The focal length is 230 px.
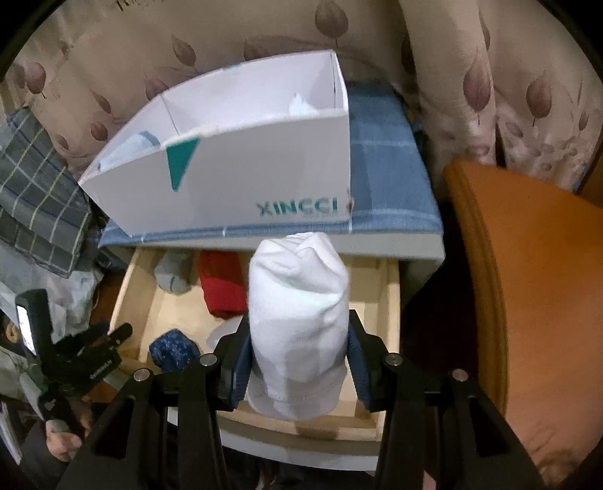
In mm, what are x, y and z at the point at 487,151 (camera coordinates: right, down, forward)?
(303, -170, 260)

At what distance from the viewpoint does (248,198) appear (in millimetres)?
189

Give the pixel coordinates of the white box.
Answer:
(241,181)

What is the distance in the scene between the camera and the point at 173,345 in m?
0.277

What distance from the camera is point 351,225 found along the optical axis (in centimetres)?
20.8

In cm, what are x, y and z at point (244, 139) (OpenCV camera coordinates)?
(-3.6, -7.5, 13.3)

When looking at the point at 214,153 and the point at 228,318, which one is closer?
the point at 214,153

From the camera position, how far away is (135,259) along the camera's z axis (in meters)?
0.322

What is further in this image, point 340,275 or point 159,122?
point 159,122

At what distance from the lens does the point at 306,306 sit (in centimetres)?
8.3

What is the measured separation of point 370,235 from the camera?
0.204m

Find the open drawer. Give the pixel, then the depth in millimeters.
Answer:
[392,302], 235 millimeters

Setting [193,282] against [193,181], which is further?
[193,282]

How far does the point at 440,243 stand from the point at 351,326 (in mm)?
150

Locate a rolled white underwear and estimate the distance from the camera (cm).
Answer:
[300, 313], 8.2 cm

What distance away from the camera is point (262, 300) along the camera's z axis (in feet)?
0.283

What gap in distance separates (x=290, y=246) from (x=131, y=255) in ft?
1.249

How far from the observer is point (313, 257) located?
86 mm

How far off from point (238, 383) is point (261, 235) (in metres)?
0.163

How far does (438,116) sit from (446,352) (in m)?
0.330
